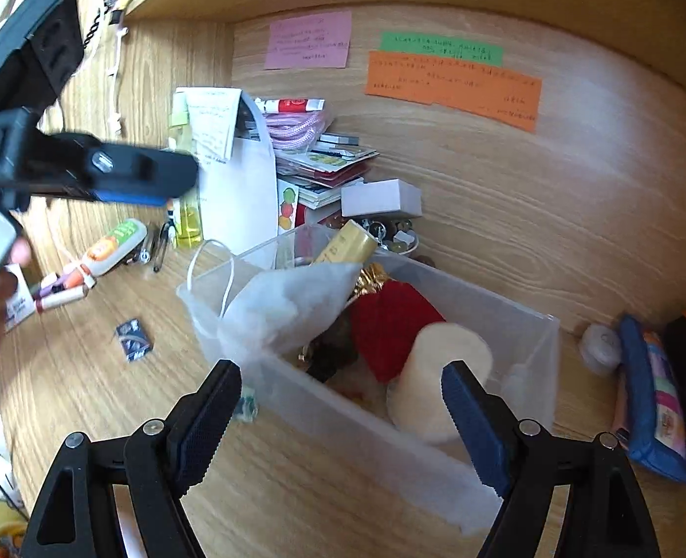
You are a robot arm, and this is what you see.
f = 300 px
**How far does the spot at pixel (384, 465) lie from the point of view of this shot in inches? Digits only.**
5.7

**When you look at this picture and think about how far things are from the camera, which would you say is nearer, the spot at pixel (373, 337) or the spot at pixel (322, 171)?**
spot at pixel (373, 337)

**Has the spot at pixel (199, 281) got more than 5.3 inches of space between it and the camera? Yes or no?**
yes

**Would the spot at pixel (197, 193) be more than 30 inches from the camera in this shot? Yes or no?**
no

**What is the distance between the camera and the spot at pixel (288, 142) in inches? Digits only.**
12.3

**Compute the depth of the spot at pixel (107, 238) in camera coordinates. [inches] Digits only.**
13.1

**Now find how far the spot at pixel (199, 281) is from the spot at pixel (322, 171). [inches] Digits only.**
6.4

